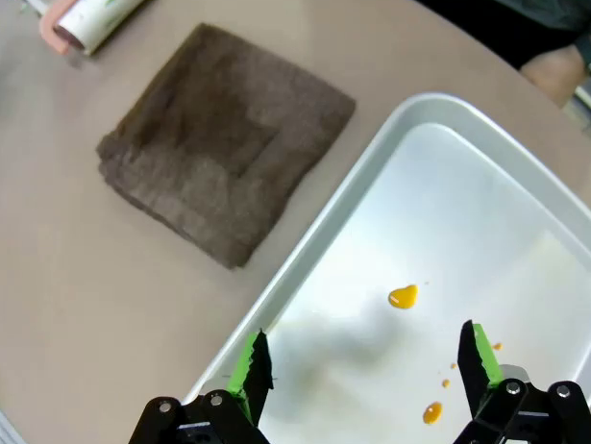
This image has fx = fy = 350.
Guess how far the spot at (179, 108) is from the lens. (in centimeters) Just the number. 26.3
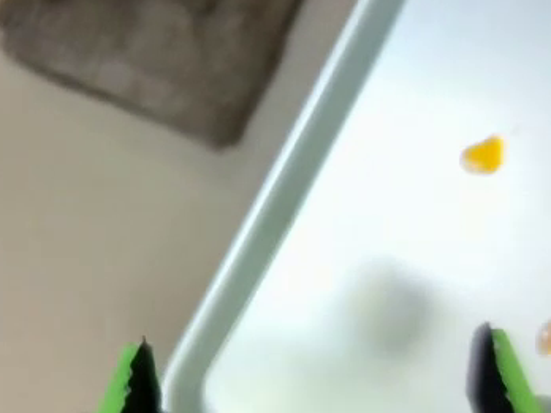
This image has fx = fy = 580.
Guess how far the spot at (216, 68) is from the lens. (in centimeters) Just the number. 26.6
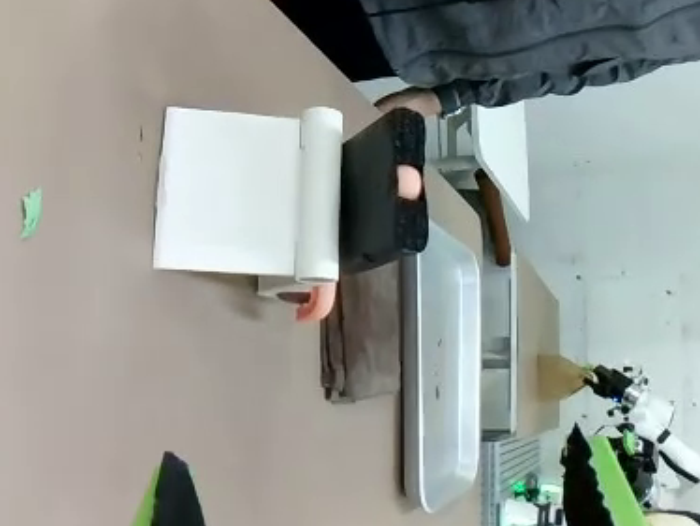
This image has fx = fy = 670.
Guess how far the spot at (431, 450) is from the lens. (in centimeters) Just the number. 85.7
